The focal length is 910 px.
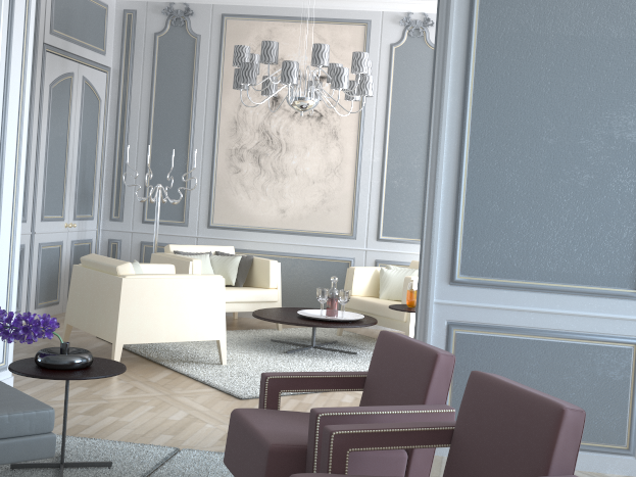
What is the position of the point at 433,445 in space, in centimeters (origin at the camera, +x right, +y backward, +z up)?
(32, -251, -57)

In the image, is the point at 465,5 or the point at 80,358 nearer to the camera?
the point at 80,358

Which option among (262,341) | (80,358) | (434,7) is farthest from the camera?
(434,7)

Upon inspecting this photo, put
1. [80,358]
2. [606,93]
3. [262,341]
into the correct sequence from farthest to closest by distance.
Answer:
1. [262,341]
2. [606,93]
3. [80,358]

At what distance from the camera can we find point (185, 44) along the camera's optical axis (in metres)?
7.82

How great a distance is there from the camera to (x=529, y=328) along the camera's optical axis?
3.83 m

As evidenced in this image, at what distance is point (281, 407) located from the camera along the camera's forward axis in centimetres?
463

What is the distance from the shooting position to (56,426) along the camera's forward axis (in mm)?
4026

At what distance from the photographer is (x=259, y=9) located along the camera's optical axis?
25.3ft

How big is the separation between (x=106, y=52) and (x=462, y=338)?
16.6 ft

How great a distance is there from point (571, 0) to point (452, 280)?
1.28m

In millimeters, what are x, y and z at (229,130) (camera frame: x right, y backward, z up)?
(-759, -7779, 929)

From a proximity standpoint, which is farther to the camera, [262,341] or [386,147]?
[386,147]

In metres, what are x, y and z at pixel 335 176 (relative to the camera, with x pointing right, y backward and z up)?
(0.15, -7.63, 0.53)

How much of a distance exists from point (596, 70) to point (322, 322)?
2.91m

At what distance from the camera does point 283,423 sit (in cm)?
288

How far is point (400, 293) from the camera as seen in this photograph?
273 inches

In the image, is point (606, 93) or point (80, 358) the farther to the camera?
point (606, 93)

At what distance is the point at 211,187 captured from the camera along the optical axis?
7.81m

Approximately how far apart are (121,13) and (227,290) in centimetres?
278

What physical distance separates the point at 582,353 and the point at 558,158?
0.83m

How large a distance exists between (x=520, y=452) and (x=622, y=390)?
5.74 feet

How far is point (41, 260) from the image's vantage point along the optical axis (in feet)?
22.9
